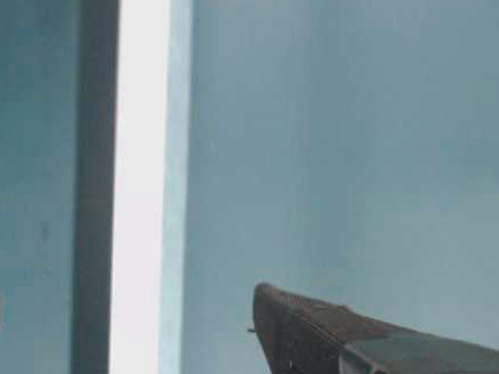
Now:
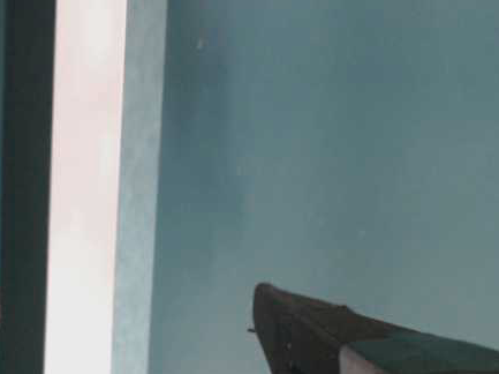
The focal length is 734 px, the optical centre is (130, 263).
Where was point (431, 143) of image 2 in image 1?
[383, 205]
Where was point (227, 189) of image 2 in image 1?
[234, 242]
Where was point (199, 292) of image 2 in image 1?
[216, 317]
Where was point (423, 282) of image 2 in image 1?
[382, 307]
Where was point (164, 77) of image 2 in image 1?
[186, 163]
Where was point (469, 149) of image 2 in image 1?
[411, 209]
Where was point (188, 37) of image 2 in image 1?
[203, 134]
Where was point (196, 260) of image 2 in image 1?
[213, 293]
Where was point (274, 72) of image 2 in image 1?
[266, 157]
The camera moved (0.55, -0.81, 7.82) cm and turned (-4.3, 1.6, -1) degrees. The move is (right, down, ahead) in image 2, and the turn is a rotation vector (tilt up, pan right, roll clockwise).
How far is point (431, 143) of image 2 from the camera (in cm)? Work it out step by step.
Same point in image 1: (383, 205)
Lens distortion: small
Corrected for the turn = (383, 205) rotated by (4.3, -1.6, 1) degrees = (364, 154)
Shift in x = 364 − 431 = -67 px
Pixels from centre = 364 − 130 = 234 px
Depth = (focal length × move right − pixels from centre × move ahead) ÷ shift = (734 × 0.55 − 234 × 7.82) ÷ (-67) = (403.7 − 1829.88) ÷ (-67) = -1426.18 ÷ (-67) = 21.3 cm
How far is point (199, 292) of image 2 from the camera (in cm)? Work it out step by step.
Same point in image 1: (216, 317)
Lens distortion: small
Corrected for the turn = (216, 317) rotated by (4.3, -1.6, 1) degrees = (195, 263)
Shift in y = 263 − 292 = -29 px
Pixels from centre = 263 − 263 = 0 px
Depth = (focal length × move down − pixels from centre × move ahead) ÷ shift = (734 × (-0.81) − 0 × 7.82) ÷ (-29) = (-594.54 − 0) ÷ (-29) = -594.54 ÷ (-29) = 20.5 cm
